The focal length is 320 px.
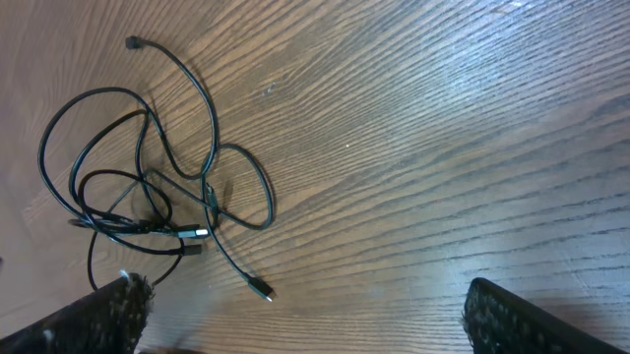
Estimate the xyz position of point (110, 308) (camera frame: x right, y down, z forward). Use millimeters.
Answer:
(-47, 31, 74)

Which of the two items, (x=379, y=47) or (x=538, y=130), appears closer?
(x=538, y=130)

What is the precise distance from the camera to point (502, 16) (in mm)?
163

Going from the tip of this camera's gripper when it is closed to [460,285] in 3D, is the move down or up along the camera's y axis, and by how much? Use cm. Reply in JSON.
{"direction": "down", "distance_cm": 4.0}

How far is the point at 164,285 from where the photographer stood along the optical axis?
466mm

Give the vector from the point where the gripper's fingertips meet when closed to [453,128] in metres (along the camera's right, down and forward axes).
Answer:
(0.085, -0.063, 0.097)

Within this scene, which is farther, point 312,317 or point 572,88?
point 312,317

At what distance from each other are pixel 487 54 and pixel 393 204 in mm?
109

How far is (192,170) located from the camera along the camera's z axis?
35.0 centimetres

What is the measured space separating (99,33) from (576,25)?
1.495ft

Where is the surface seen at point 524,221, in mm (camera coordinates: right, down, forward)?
(123, 27, 184)

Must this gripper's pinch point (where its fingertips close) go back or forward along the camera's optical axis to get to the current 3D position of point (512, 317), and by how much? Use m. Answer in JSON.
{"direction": "back", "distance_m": 0.021}

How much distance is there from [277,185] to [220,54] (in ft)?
0.412

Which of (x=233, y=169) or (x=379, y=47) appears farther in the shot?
(x=233, y=169)

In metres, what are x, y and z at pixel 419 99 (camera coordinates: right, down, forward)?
(0.067, -0.047, 0.198)

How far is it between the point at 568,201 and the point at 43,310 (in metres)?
1.087

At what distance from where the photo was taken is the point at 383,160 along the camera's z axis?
22.2cm

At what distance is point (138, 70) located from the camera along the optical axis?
1.172ft

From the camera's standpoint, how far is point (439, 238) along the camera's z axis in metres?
0.215

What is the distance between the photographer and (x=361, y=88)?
8.52 inches

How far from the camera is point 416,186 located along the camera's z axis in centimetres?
21.4

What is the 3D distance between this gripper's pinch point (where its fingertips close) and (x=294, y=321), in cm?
25.5

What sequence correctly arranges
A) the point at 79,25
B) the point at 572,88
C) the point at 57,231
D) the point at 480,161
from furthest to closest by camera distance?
the point at 57,231, the point at 79,25, the point at 480,161, the point at 572,88

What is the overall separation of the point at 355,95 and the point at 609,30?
0.426ft

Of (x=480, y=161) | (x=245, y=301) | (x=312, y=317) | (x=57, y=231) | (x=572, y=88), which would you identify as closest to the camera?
(x=572, y=88)

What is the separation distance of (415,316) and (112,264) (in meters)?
0.535

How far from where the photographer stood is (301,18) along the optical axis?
22.7 cm
